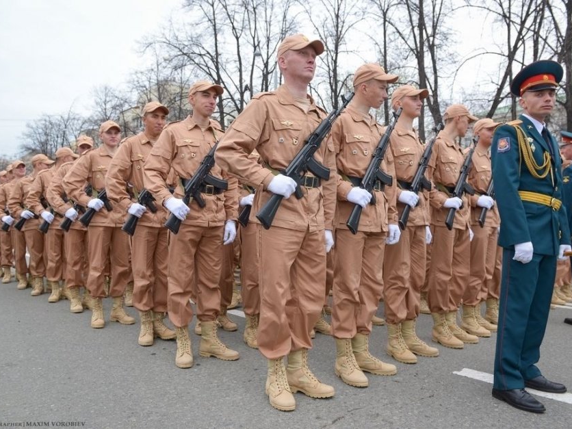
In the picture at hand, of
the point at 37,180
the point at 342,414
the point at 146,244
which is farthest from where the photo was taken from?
the point at 37,180

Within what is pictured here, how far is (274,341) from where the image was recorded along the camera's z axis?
10.7ft

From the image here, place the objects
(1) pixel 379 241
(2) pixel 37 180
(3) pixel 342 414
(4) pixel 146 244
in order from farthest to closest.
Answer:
(2) pixel 37 180
(4) pixel 146 244
(1) pixel 379 241
(3) pixel 342 414

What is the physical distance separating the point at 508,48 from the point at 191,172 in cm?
1263

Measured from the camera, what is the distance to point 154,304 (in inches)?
197

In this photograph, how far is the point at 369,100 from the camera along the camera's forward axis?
13.8 feet

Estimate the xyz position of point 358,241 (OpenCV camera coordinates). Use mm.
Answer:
(594, 217, 3822)

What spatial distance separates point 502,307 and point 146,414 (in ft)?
8.38

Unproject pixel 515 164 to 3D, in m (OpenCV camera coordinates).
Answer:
(1.60, -0.35, 3.26)

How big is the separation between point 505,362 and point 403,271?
47.4 inches

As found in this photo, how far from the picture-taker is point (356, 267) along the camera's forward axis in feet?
12.4

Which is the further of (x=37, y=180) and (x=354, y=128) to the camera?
(x=37, y=180)

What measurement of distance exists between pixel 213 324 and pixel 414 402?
2.00 metres

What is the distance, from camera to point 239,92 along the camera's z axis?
20.4m

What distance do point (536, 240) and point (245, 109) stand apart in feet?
7.35

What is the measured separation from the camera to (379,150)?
400 centimetres

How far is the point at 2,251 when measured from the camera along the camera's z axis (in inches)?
390

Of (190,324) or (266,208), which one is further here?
(190,324)

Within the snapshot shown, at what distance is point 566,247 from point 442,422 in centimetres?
165

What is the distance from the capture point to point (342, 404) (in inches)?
127

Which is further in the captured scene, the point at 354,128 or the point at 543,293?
the point at 354,128

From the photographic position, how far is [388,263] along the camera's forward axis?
4.33 meters

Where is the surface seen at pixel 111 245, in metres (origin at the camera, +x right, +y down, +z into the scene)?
(-2.21, 0.40, 5.98)
